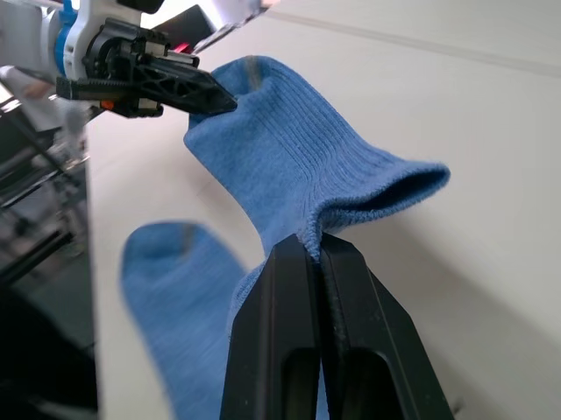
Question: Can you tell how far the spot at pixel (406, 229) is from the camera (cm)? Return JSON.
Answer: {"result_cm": 19.9}

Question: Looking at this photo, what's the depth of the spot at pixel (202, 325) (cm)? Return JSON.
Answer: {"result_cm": 21.5}

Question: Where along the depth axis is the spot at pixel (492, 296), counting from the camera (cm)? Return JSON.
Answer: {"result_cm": 16.1}

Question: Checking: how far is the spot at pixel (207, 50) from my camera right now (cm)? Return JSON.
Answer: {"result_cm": 61.4}

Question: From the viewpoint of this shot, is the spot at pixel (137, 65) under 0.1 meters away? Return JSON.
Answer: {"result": false}

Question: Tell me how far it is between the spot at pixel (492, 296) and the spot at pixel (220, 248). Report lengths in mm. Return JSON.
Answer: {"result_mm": 173}

